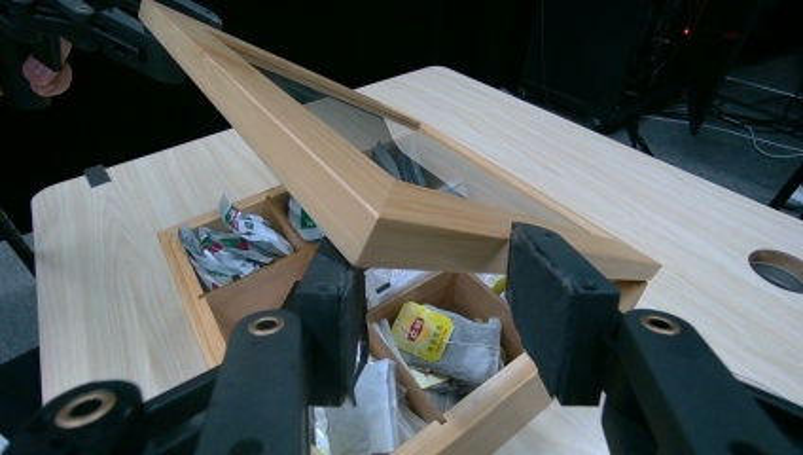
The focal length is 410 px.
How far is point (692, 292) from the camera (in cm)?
32.8
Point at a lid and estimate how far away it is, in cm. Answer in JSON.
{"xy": [413, 203], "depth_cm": 9.2}
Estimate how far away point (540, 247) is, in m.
0.082
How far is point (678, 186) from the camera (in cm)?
43.5
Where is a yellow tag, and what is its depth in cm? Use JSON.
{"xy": [423, 328], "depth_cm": 23.5}
